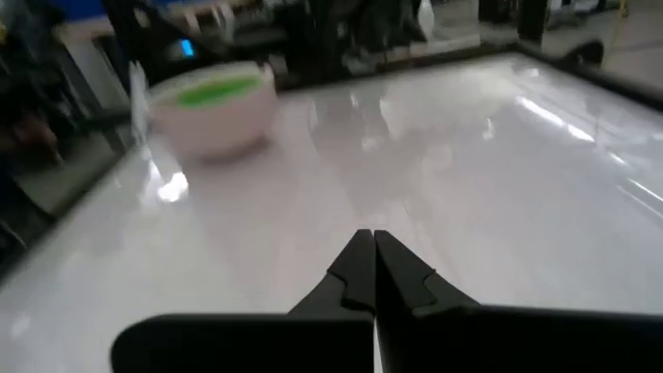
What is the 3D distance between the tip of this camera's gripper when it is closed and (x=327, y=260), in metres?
0.18

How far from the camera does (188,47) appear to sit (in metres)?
0.62

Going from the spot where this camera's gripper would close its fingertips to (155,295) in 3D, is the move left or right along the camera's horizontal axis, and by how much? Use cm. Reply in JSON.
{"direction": "left", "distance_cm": 16.2}

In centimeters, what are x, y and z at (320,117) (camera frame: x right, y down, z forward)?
(-1.8, -11.4, 54.4)

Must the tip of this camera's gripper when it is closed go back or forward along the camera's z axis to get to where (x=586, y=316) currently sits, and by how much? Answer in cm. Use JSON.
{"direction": "back", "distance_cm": 7.5}

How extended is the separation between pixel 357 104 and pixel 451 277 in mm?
383

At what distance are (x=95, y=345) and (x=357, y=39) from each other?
48.3cm

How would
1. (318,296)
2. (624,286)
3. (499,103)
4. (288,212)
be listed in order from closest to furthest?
1. (318,296)
2. (624,286)
3. (288,212)
4. (499,103)

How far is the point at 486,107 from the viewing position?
1.536 ft

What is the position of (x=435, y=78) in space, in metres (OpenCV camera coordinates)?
(0.187, -0.197, 0.603)

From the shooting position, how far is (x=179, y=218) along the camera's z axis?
37.9 centimetres

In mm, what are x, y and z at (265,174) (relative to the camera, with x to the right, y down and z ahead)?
(-83, -17, 426)

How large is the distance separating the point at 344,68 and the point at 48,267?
56.2 centimetres

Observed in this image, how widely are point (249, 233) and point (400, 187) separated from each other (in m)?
0.16

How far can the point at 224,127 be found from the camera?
423 millimetres

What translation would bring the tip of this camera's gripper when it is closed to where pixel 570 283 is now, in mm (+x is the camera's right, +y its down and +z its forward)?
(152, 46, 117)

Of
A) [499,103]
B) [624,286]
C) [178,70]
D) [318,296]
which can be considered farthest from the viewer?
[178,70]

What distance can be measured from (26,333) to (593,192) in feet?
1.65

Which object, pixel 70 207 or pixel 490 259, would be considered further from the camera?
pixel 70 207

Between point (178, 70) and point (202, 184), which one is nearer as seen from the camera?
point (202, 184)

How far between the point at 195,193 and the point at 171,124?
0.290ft

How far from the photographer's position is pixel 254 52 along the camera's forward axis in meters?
0.63

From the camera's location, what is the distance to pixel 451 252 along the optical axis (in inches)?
10.54

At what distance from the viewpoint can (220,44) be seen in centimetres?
61.8

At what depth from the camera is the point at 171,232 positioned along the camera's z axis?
0.36 m

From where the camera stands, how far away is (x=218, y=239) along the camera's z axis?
33.5 cm

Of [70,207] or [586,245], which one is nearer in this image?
[586,245]
